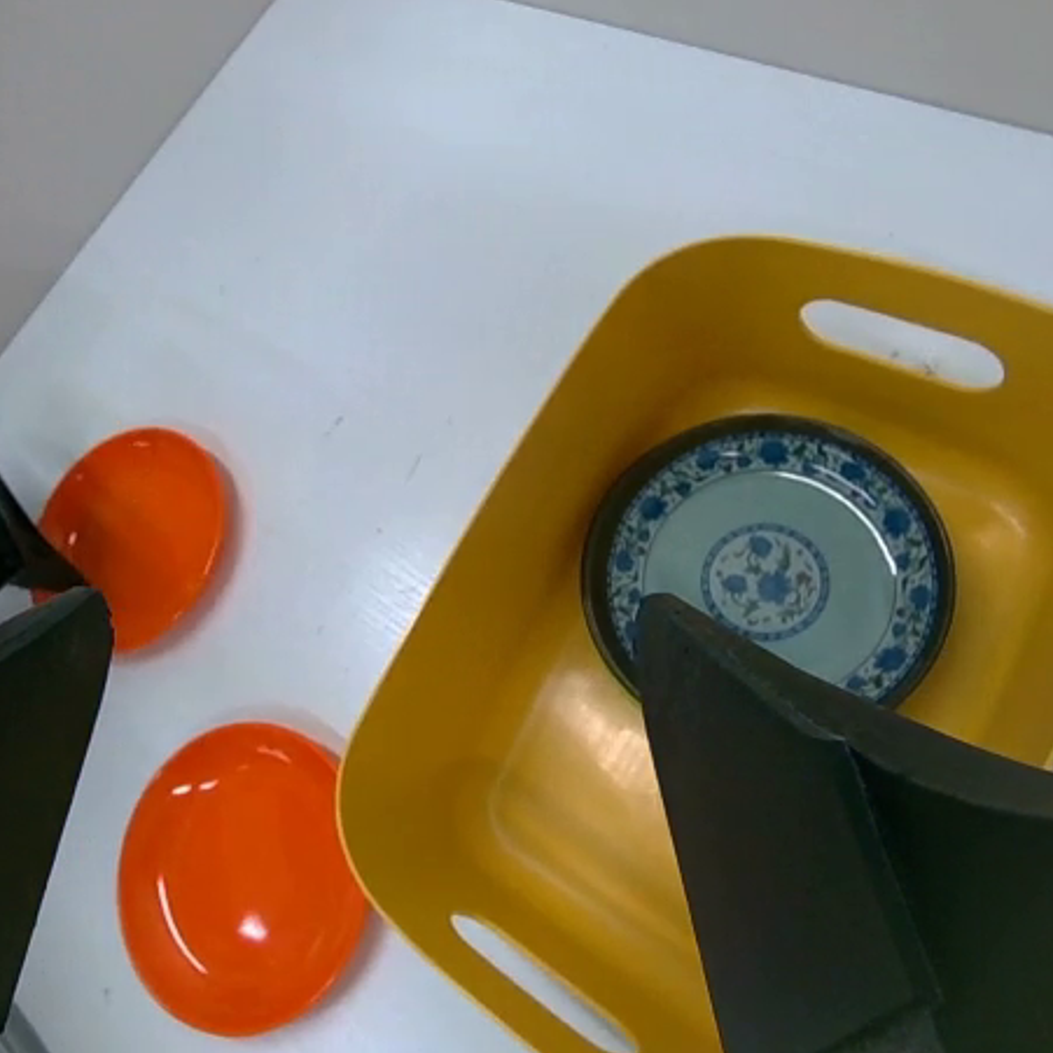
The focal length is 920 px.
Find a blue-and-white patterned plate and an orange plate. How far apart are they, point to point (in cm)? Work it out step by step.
Blue-and-white patterned plate: at (773, 521), depth ≈ 41.3 cm
Orange plate: at (136, 517), depth ≈ 59.6 cm
Difference across the image ≈ 34.1 cm
Depth difference = 59.6 - 41.3 = 18.3 cm
Distance = sqrt(difference across the image^2 + depth difference^2) = sqrt(34.1^2 + 18.3^2) = 38.7 cm
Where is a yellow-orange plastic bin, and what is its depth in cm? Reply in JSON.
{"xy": [500, 785], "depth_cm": 44.7}
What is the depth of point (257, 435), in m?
0.587
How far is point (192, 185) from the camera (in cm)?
70.1
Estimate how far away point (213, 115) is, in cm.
72.1
